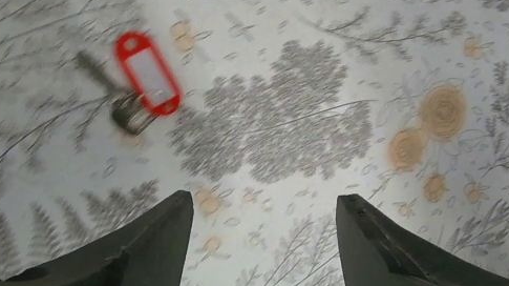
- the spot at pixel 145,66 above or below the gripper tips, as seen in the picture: above
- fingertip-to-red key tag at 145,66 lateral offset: 6.6 cm to the left
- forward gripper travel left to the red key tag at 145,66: 9.8 cm
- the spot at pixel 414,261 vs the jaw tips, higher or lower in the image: lower
